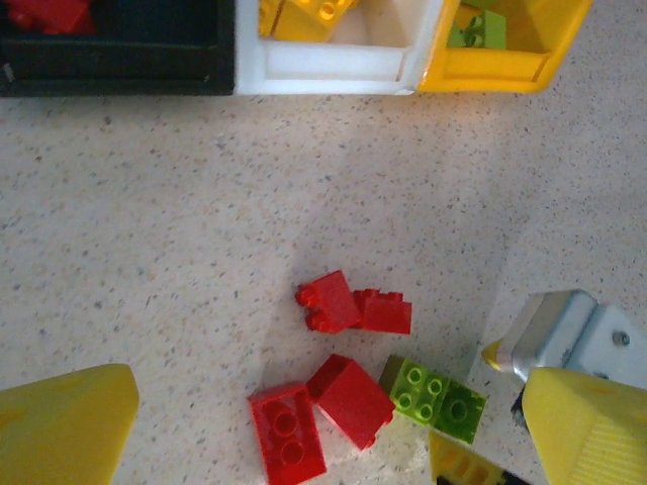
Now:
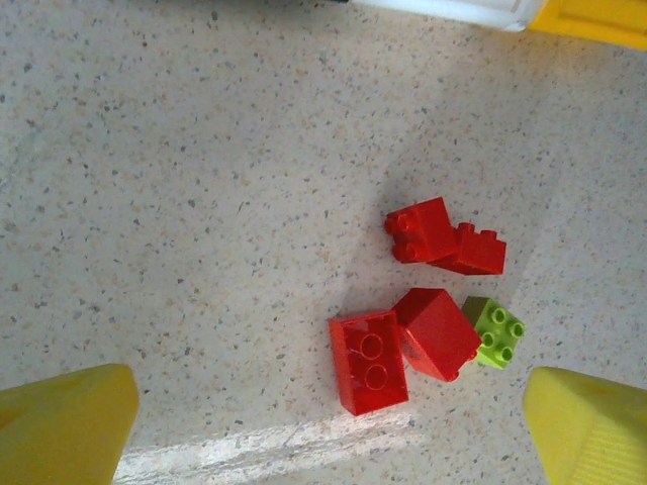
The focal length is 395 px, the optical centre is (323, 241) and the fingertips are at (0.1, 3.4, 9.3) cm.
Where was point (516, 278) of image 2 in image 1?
[437, 327]
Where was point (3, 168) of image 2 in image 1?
out of view
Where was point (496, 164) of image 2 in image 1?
[407, 218]
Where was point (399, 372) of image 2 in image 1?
[316, 445]
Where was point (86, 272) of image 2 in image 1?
out of view
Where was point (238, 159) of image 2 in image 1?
[141, 255]
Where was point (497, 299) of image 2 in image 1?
[419, 350]
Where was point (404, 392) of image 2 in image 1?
[322, 464]
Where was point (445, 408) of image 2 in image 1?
[375, 466]
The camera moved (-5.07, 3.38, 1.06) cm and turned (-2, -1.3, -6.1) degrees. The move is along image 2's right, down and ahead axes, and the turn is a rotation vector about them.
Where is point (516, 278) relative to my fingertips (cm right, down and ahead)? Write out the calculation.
Same point in image 1: (437, 327)
Lens distortion: small
With the camera's turn undone = (437, 327) rotated by (2, 1.3, 6.1) degrees = (437, 325)
Parallax in x = 437 − 516 = -79 px
Pixels from centre = 437 − 323 = 114 px
Depth = (focal length × move right − pixels from centre × move ahead) / parallax = (395 × (-5.07) − 114 × 1.06) / (-79) = (-2002.65 − 120.84) / (-79) = -2123.49 / (-79) = 26.9 cm
Right of the camera = (x − centre x) × depth / focal length = (516 − 323) × 26.9 / 395 = 13.1 cm
Down from the camera = (y − centre y) × depth / focal length = (278 − 241) × 26.9 / 395 = 2.5 cm
Offset = (right, down, depth) − fingertips = (13.1, 2.5, 26.9) − (0.1, 3.4, 9.3) = (13.0, -0.9, 17.6) cm
Is that point where the fingertips would close? no
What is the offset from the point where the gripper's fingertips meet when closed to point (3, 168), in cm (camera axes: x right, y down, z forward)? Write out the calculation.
Same point in image 1: out of view, so can't triangulate
Depth ≈ 17.7 cm
Right of the camera ≈ -14.5 cm
Down from the camera ≈ -3.4 cm
Offset = (right, down, depth) − fingertips = (-14.5, -3.4, 17.7) − (0.1, 3.4, 9.3) = (-14.6, -6.8, 8.4) cm
Is that point where the fingertips would close? no
